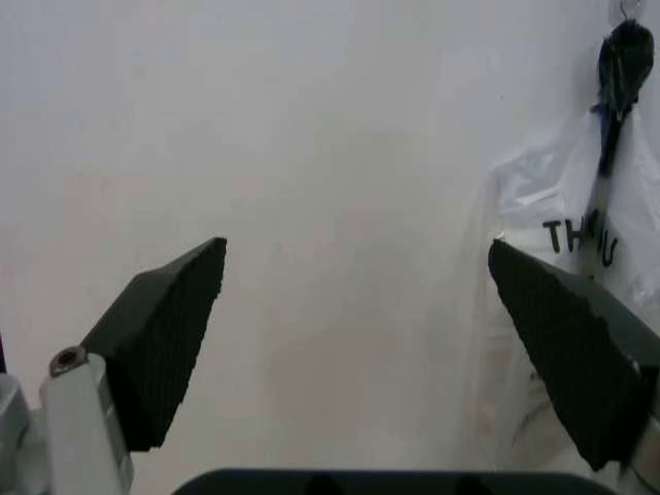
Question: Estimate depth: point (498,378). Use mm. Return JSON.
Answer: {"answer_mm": 417}

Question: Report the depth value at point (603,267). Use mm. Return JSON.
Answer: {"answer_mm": 394}

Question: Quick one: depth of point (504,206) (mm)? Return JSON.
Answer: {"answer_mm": 397}

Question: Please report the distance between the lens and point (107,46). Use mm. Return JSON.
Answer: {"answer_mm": 394}

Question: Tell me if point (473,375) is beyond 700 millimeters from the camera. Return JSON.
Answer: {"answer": false}

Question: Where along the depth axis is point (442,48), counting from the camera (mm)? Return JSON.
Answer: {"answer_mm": 399}

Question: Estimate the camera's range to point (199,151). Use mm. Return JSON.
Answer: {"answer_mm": 418}

